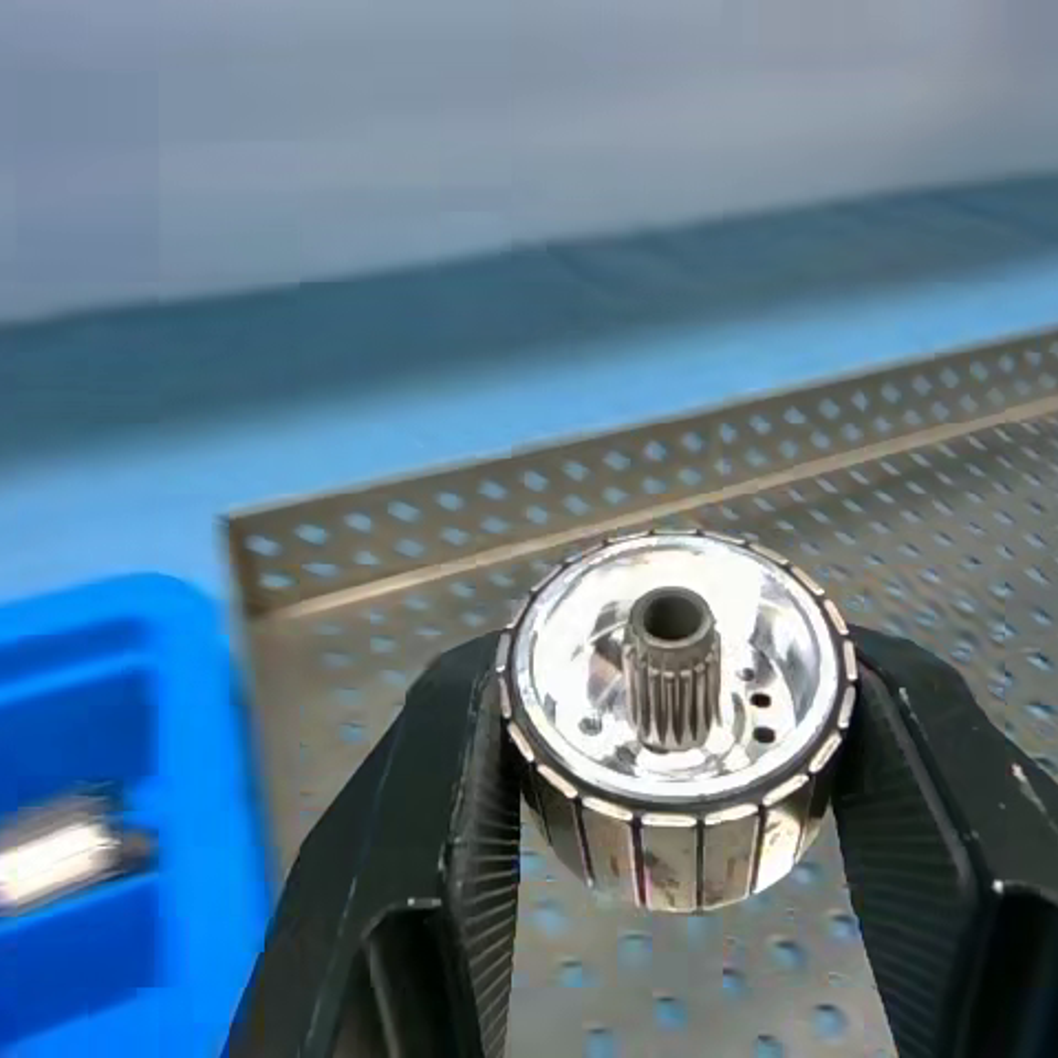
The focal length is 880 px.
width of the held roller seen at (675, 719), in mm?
32 millimeters
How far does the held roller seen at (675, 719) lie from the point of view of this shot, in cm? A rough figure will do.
8 centimeters
